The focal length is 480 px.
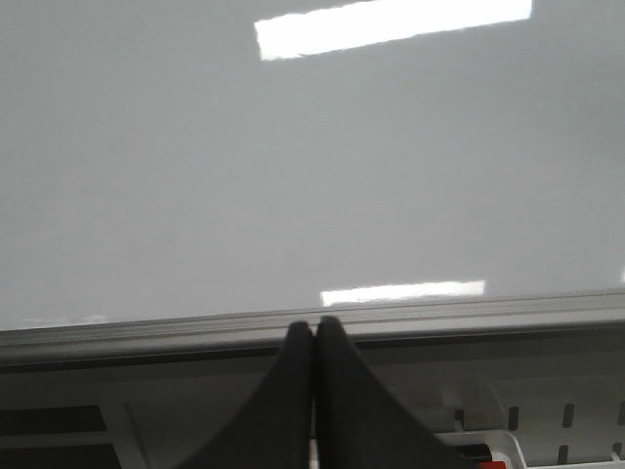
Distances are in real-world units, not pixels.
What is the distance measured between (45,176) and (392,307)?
9.54 inches

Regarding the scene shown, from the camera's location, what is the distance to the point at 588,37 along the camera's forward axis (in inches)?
11.49

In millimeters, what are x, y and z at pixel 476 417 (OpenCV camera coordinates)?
(121, 147, 366)

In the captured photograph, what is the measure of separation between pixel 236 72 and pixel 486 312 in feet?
0.71

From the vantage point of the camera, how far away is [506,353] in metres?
0.29

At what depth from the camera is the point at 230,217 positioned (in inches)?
11.97

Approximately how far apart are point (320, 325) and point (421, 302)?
0.19 metres

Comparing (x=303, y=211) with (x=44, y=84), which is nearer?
(x=303, y=211)

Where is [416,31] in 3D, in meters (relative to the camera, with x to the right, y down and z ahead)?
(0.063, -0.121, 0.303)

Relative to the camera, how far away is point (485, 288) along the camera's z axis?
28.5cm

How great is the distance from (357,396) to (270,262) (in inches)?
8.74

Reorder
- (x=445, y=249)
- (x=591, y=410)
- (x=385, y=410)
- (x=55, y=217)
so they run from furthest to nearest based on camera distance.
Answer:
(x=591, y=410) > (x=55, y=217) > (x=445, y=249) > (x=385, y=410)

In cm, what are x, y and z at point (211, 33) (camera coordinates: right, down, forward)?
(-7.0, -12.6, 31.9)

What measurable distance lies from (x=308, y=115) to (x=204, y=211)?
90 millimetres

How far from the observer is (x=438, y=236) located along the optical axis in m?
0.29

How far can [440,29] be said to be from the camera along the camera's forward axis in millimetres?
301

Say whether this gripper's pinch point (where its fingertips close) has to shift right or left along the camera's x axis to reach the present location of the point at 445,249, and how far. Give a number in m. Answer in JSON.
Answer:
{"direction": "right", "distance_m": 0.077}

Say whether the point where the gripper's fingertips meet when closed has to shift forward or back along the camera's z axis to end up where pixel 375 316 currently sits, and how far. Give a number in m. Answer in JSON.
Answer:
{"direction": "forward", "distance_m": 0.170}

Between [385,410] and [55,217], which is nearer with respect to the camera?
[385,410]

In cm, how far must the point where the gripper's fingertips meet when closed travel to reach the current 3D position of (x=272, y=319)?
18.0

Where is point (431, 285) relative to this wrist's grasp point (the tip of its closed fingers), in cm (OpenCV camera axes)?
(6.8, 0.5, 17.1)

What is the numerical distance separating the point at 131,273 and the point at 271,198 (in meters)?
0.10

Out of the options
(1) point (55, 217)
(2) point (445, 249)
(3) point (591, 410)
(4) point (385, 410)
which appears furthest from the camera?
(3) point (591, 410)

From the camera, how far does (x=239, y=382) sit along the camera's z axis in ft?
1.16

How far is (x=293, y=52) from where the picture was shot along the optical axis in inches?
12.25

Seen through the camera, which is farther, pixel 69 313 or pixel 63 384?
pixel 63 384

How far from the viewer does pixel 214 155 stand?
310mm
